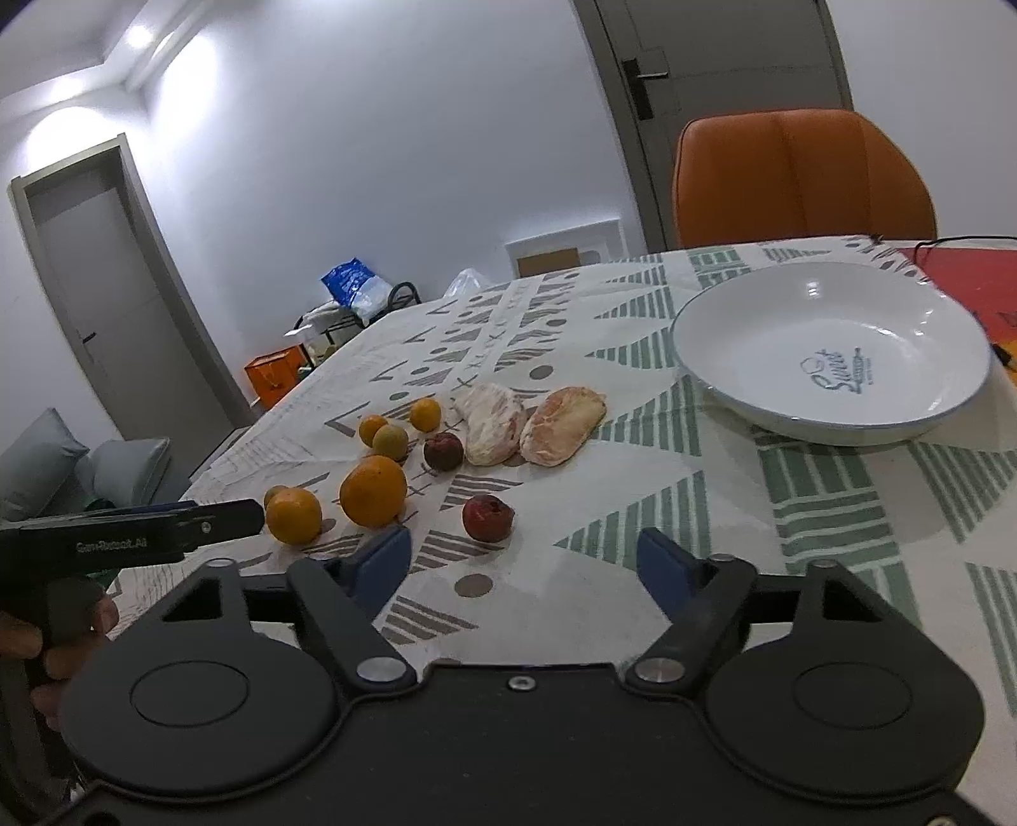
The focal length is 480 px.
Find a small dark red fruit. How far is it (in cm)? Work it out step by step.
Position in the image: (443, 448)
Edges: (423, 451), (463, 451)
Size in pixels = 463 - 423 = 40 px
True size ≈ 2.6 cm
Depth = focal length * true size / size in pixels = 480 * 2.6 / 40 = 31.2 cm
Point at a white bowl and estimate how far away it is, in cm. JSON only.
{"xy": [820, 351], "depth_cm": 26.8}
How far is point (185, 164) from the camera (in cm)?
185.5
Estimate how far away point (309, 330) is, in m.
1.996
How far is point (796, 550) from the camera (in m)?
0.171
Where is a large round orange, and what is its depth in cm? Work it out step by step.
Position in the image: (372, 494)
Edges: (353, 470), (397, 515)
Size in pixels = sqrt((397 - 353)^2 + (515 - 470)^2) = 63 px
True size ≈ 3.7 cm
Depth = focal length * true size / size in pixels = 480 * 3.7 / 63 = 28.2 cm
